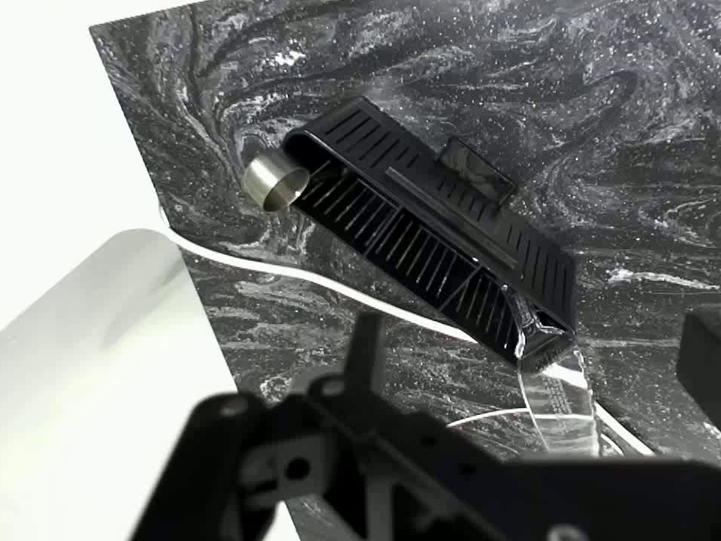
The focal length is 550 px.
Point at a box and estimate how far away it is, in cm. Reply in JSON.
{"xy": [452, 214], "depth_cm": 42.2}
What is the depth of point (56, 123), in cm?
56.0
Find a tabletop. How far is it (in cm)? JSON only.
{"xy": [692, 226], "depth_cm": 47.1}
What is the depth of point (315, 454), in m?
0.114
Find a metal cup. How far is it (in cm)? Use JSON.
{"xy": [266, 174], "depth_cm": 38.6}
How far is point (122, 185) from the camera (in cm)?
58.2
